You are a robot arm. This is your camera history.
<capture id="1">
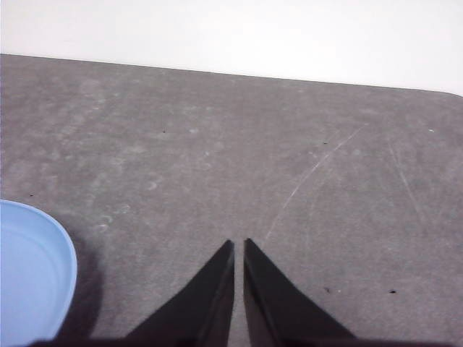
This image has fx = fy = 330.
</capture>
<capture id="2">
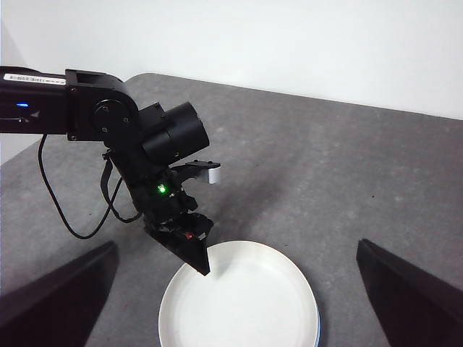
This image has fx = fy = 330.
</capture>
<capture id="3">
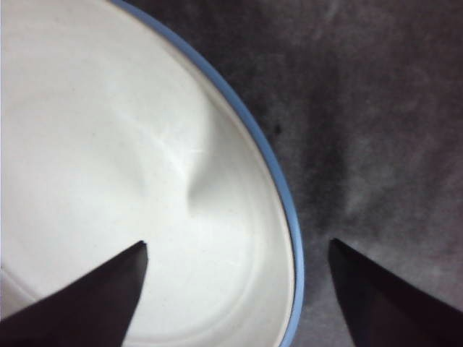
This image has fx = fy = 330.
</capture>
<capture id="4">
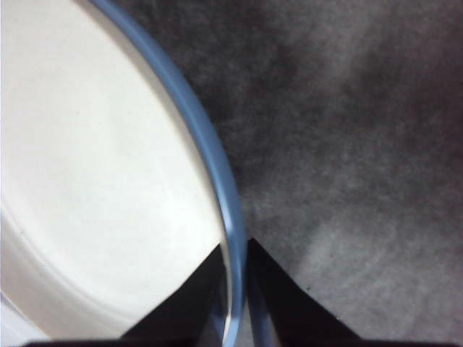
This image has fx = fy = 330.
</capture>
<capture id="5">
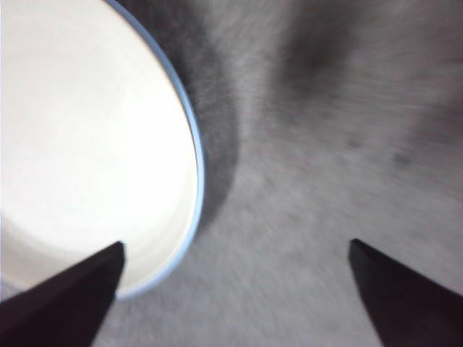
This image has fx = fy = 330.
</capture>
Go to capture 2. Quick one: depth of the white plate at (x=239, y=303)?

Estimated at 45.2 centimeters.

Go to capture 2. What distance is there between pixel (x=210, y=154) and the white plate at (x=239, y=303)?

That's roughly 34.8 centimeters.

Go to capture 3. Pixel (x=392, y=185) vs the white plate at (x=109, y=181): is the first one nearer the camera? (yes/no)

Yes.

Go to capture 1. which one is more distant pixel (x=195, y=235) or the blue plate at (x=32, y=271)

Pixel (x=195, y=235), I'd say.

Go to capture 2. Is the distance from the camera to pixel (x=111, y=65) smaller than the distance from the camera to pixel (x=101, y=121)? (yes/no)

No.

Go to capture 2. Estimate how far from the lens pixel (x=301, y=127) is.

Somewhere near 74.8 centimeters.

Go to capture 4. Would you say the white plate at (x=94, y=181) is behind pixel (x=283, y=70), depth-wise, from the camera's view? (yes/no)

Yes.

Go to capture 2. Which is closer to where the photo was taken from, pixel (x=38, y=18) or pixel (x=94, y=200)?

Pixel (x=94, y=200) is in front.

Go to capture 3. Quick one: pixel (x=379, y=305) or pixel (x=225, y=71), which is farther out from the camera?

It's pixel (x=225, y=71).

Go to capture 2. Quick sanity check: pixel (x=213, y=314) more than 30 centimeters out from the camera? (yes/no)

Yes.

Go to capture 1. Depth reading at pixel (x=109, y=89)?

The depth is 55.8 centimeters.

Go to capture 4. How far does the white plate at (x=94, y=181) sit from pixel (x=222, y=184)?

They're about 8.8 centimeters apart.

